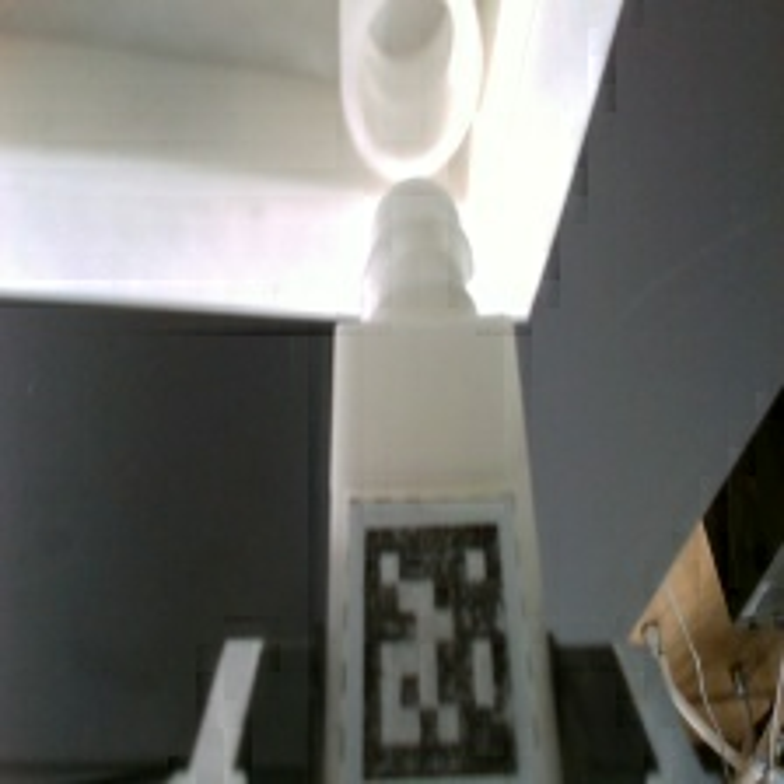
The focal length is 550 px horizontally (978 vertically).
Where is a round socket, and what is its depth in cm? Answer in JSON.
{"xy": [411, 71], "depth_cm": 14.0}
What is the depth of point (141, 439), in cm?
22.7
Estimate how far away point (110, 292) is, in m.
0.152
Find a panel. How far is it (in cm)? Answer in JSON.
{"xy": [176, 176], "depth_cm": 13.8}
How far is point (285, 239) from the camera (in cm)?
15.1
